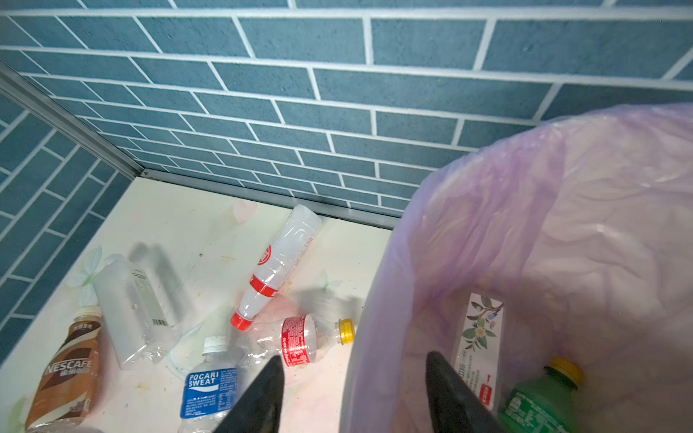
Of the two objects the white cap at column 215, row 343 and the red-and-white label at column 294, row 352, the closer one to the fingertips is the red-and-white label.
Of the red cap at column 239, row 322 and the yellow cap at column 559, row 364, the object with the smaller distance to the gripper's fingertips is the yellow cap.
